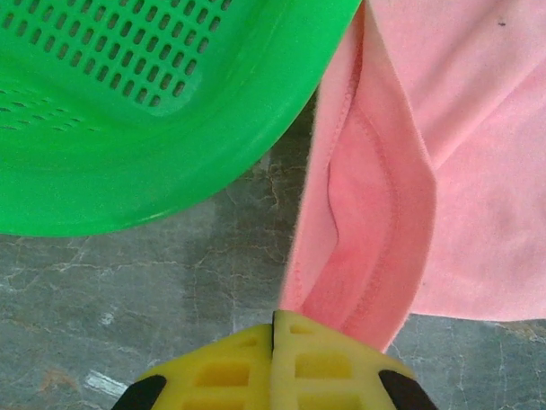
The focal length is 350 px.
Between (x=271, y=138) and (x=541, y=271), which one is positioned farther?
(x=541, y=271)

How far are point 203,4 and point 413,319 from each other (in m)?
0.186

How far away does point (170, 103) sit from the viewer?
0.162m

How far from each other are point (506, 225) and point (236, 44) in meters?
0.165

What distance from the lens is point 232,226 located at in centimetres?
17.2

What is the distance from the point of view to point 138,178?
0.079 metres

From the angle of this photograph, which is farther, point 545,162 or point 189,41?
point 545,162

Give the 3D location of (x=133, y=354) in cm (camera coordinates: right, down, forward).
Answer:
(-6.8, 7.3, 17.0)

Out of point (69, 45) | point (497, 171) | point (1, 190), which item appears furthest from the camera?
point (497, 171)

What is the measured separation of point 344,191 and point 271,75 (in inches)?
4.01

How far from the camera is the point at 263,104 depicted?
0.255 feet

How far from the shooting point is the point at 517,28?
0.170m

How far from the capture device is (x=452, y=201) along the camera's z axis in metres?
0.179

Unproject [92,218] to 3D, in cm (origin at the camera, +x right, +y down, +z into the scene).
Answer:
(-3.9, 0.3, 7.6)

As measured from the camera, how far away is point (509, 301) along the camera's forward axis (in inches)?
7.41

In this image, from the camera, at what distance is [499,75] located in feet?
0.561

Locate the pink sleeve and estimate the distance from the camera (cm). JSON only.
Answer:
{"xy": [372, 245], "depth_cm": 17.2}

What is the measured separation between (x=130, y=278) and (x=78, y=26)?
12.0 centimetres
